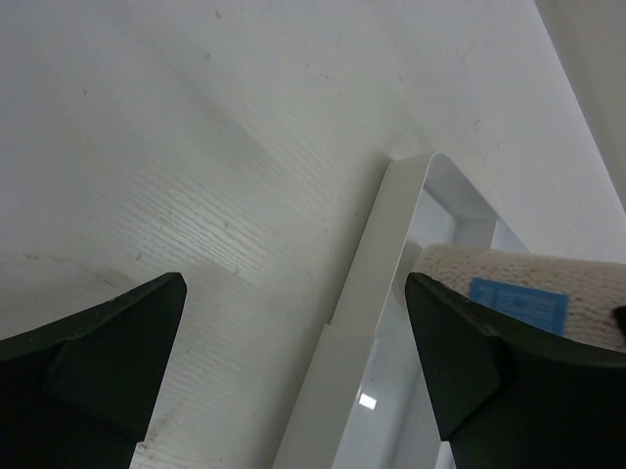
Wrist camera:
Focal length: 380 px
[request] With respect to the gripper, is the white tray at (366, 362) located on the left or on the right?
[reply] right
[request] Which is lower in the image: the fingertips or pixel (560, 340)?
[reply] pixel (560, 340)
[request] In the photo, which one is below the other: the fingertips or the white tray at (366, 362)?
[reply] the white tray at (366, 362)
